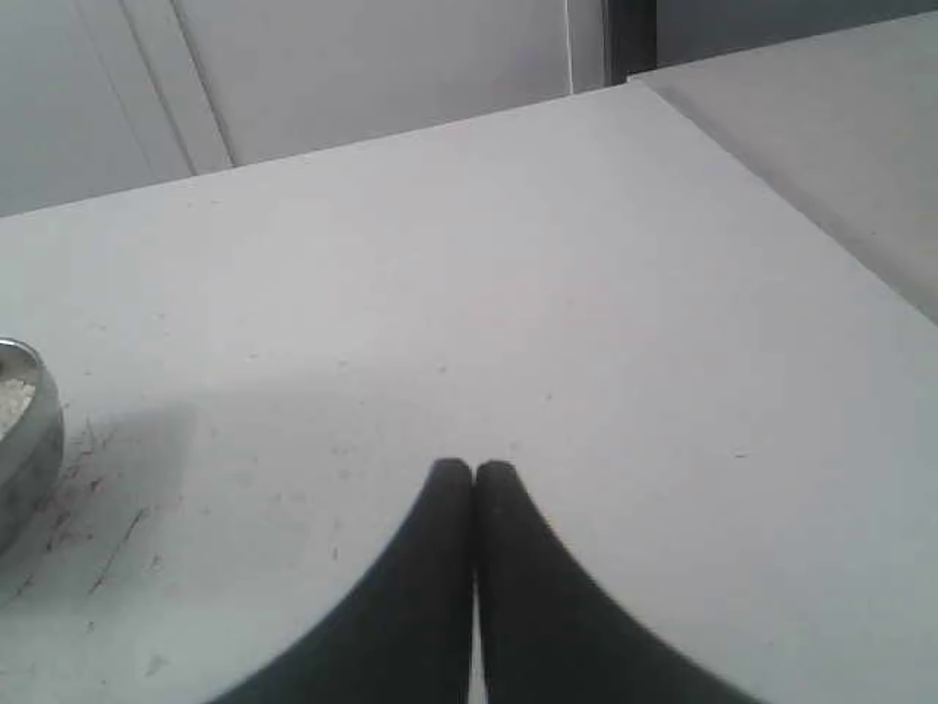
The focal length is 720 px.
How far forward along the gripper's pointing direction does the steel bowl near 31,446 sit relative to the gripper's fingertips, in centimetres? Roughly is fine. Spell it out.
Twenty centimetres.
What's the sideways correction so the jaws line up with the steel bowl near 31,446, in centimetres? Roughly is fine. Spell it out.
Twenty centimetres left.
